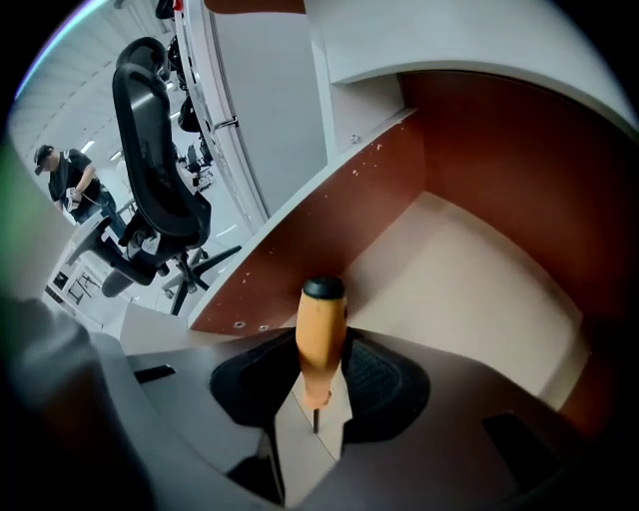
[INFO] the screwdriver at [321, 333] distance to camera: 8 cm
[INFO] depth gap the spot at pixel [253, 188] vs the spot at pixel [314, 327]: 34 cm
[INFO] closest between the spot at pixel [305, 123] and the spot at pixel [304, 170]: The spot at pixel [305, 123]
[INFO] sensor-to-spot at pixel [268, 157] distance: 39 cm
